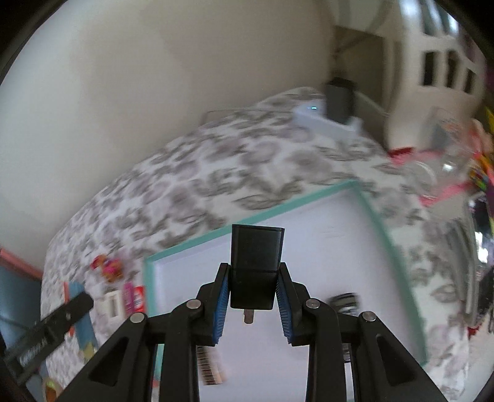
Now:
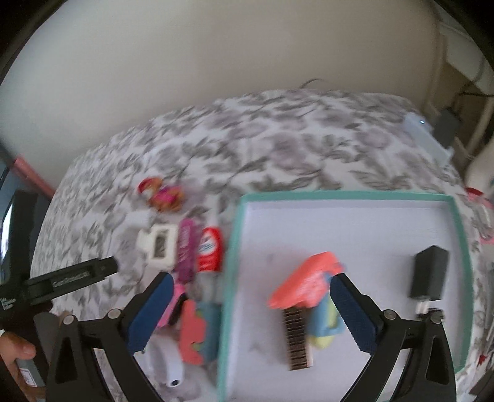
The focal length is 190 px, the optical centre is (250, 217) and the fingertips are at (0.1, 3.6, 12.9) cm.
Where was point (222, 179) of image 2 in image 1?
[139, 245]
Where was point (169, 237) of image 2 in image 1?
[117, 300]
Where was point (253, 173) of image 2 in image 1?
[158, 233]
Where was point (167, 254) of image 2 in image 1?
[118, 312]
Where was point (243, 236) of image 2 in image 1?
[156, 288]
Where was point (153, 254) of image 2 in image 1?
[112, 314]
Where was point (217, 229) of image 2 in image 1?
[142, 287]
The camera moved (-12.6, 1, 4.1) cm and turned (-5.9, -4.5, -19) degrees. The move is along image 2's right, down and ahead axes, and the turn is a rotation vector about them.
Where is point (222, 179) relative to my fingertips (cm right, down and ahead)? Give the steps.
Match in image 1: (139, 245)
Lens distortion: too large to triangulate
Depth by eye ≈ 25.2 cm
Right of the camera ≈ -3.8 cm
Down from the camera ≈ -5.2 cm
Offset = (right, down, depth) - fingertips = (-3.8, -5.2, 25.2) - (0.1, 3.6, 12.9) = (-3.9, -8.8, 12.3) cm
If I closed now, would that point be between the fingertips? no
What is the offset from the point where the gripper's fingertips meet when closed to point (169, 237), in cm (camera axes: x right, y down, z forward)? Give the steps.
Match in image 1: (117, 300)
Lens distortion: too large to triangulate
Depth by eye ≈ 21.2 cm
Right of the camera ≈ -9.7 cm
Down from the camera ≈ 2.3 cm
Offset = (right, down, depth) - fingertips = (-9.7, 2.3, 21.2) - (0.1, 3.6, 12.9) = (-9.8, -1.3, 8.3) cm
If I closed now, would that point be between the fingertips? no
